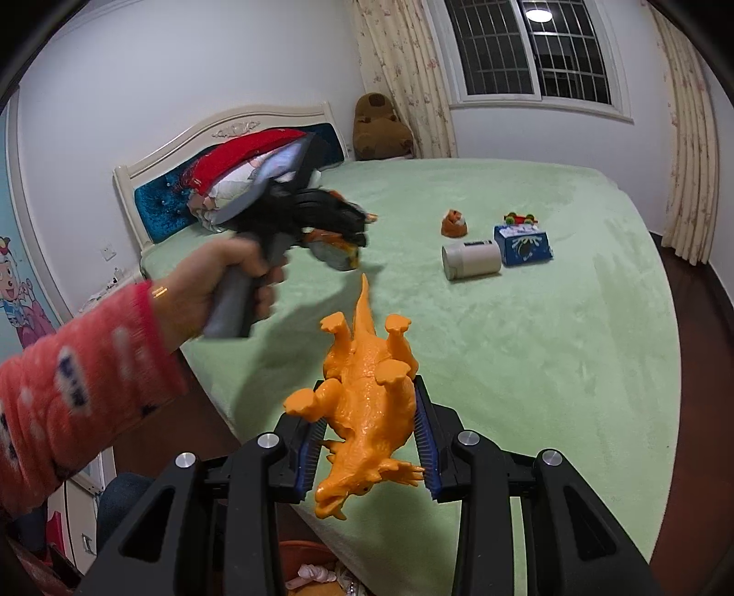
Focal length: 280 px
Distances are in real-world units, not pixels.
Measure the point at (x=485, y=232) to the point at (x=575, y=281), straight line. No need to be exact. around 22 centimetres
Looking at this photo, what's the depth of the point at (x=485, y=232)? No need to be exact. around 49 centimetres
please estimate depth for the point at (x=452, y=121)
No need to be exact. around 188 centimetres
Find the real distance, not the image one, between the point at (x=394, y=437) and the point at (x=255, y=427). No need to be exact. around 19 centimetres
What is the direct line distance between the point at (x=452, y=121) and the point at (x=409, y=139)? No need to be exact. around 41 centimetres
